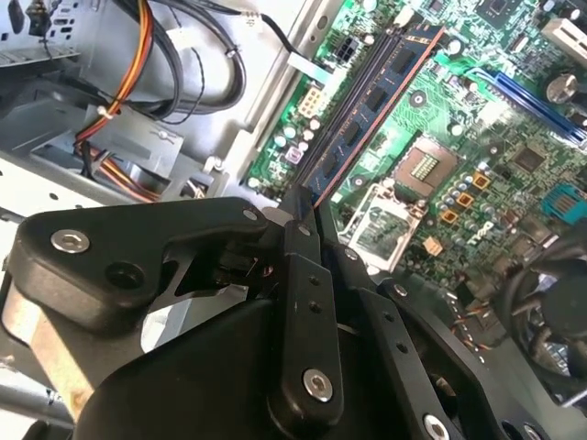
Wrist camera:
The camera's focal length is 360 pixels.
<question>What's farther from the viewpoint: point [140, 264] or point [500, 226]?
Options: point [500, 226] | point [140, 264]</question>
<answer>point [500, 226]</answer>
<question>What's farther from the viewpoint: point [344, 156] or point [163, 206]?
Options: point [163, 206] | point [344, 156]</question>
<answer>point [344, 156]</answer>
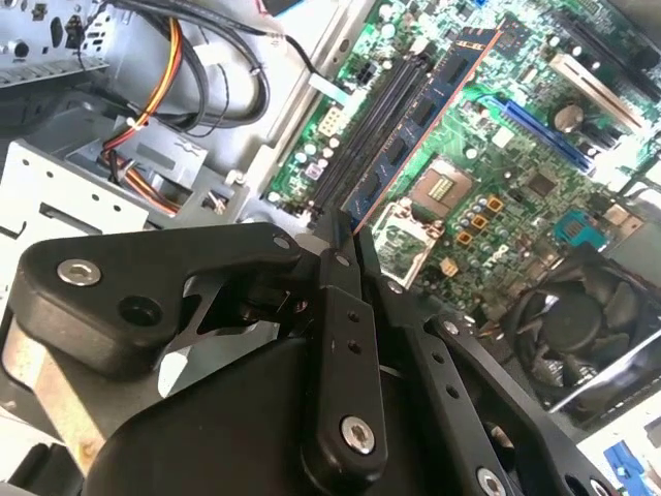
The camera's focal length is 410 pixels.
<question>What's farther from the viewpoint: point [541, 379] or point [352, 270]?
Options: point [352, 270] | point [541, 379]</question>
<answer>point [541, 379]</answer>
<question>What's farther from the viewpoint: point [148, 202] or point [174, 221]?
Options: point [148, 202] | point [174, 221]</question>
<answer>point [148, 202]</answer>
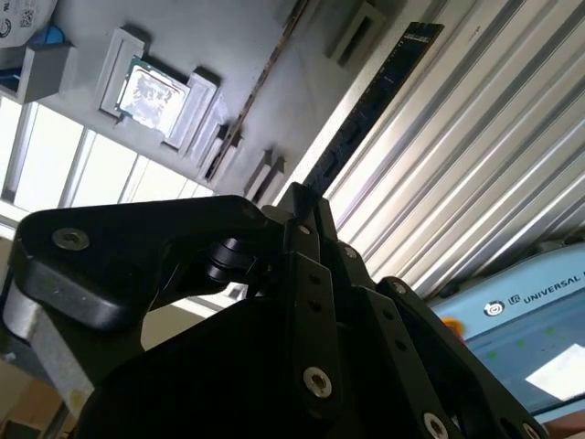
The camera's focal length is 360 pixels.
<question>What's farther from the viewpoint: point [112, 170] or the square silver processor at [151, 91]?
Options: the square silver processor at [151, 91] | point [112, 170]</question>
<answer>point [112, 170]</answer>
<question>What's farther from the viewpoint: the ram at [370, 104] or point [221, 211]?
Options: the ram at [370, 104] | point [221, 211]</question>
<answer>the ram at [370, 104]</answer>
